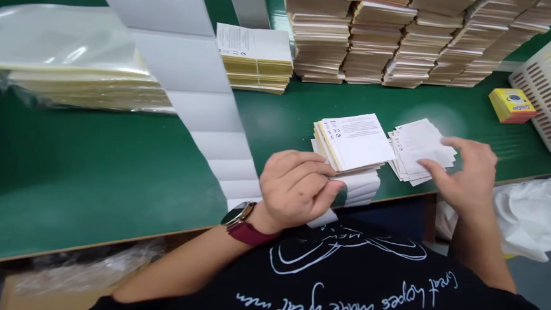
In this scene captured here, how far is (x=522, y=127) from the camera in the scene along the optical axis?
29.3cm

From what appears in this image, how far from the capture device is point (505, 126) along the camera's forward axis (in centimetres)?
29.7

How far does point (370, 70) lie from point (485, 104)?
28.9cm

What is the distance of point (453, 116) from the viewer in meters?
0.316

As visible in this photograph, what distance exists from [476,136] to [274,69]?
1.284 ft

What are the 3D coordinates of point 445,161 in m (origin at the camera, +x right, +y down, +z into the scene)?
(0.266, 0.011, 0.256)

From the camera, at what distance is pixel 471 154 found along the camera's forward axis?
185 millimetres

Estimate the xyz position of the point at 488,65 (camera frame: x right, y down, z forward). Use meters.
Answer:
(0.389, -0.232, 0.282)

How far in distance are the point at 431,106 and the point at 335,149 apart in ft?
0.907

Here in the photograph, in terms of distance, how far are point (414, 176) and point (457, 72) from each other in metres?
0.288

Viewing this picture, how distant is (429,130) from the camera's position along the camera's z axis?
299mm

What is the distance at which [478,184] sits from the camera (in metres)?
0.172

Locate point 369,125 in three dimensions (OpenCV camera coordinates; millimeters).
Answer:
(120, -53, 245)

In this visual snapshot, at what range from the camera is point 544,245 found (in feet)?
1.026

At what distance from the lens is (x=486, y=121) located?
306 mm

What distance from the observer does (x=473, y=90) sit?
13.57 inches
